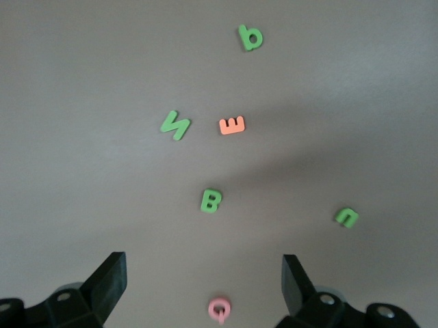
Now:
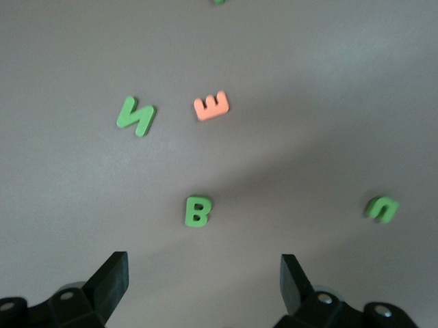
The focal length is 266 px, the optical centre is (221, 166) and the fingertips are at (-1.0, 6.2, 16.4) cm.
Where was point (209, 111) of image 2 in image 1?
[229, 129]
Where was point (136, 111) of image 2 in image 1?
[176, 122]
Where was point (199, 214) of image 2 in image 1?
[212, 202]
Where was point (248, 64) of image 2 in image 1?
[263, 97]
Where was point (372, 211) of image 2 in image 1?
[339, 217]
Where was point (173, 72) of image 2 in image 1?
[207, 96]
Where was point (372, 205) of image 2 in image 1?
[340, 213]
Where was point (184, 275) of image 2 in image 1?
[193, 248]
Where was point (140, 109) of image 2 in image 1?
[179, 121]
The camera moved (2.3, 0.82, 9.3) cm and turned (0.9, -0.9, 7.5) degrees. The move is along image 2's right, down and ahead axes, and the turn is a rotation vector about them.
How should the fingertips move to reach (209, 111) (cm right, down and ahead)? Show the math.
Same point in image 1: (229, 129)
Lens distortion: small
Corrected for the turn = (229, 129) rotated by (-0.9, 0.9, -7.5) degrees = (229, 132)
Disparity in y = 132 − 111 = 21 px
Pixels from centre = 132 − 166 = -34 px
Depth = (focal length × move down − pixels from centre × move ahead) ÷ disparity = (266 × 0.82 − (-34) × 9.3) ÷ 21 = (218.12 − (-316.2)) ÷ 21 = 534.32 ÷ 21 = 25.4 cm
Right of the camera = (x − centre x) × depth ÷ focal length = (209 − 221) × 25.4 ÷ 266 = -1.1 cm
Down from the camera = (y − centre y) × depth ÷ focal length = (111 − 166) × 25.4 ÷ 266 = -5.3 cm
Offset = (right, down, depth) − fingertips = (-1.1, -5.3, 25.4) − (-1.0, 6.2, 16.4) = (-0.1, -11.5, 9.0) cm
Is that point where the fingertips would close? no
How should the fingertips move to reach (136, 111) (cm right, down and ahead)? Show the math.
Same point in image 1: (176, 122)
Lens distortion: small
Corrected for the turn = (176, 122) rotated by (-0.9, 0.9, -7.5) degrees = (175, 132)
Disparity in x = 175 − 136 = 39 px
Pixels from centre = 175 − 221 = -46 px
Depth = (focal length × move right − pixels from centre × move ahead) ÷ disparity = (266 × 2.3 − (-46) × 9.3) ÷ 39 = (611.8 − (-427.8)) ÷ 39 = 1039.6 ÷ 39 = 26.7 cm
Right of the camera = (x − centre x) × depth ÷ focal length = (136 − 221) × 26.7 ÷ 266 = -8.5 cm
Down from the camera = (y − centre y) × depth ÷ focal length = (111 − 166) × 26.7 ÷ 266 = -5.5 cm
Offset = (right, down, depth) − fingertips = (-8.5, -5.5, 26.7) − (-1.0, 6.2, 16.4) = (-7.5, -11.7, 10.3) cm
Is that point where the fingertips would close? no
